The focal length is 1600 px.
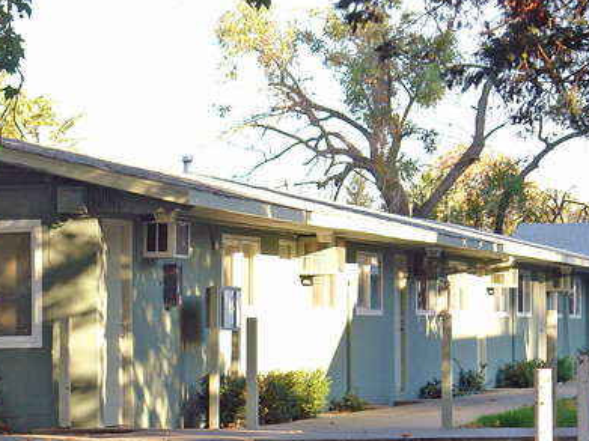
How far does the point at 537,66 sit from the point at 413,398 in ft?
46.4

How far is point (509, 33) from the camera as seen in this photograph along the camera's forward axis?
15.6 metres

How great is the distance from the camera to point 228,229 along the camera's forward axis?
21.9 meters

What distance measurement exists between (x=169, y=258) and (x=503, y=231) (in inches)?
1567

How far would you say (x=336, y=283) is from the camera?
24.9 metres

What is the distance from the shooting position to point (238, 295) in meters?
20.3

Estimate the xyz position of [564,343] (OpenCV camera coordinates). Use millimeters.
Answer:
(6583, 3045, 39920)

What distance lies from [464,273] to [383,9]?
16254 mm

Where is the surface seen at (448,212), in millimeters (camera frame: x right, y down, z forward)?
(6227, -291, 66132)

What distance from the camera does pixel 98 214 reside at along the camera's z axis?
18117mm

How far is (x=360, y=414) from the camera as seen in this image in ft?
78.5

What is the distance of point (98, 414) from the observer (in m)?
18.1

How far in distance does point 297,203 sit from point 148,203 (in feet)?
28.4

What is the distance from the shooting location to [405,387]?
28.7 metres

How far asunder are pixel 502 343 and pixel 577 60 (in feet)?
61.9

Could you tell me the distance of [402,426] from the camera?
19.8 m

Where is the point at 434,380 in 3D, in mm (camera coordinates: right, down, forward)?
(2603, 2991, 30147)

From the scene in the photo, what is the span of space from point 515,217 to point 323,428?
40.6m
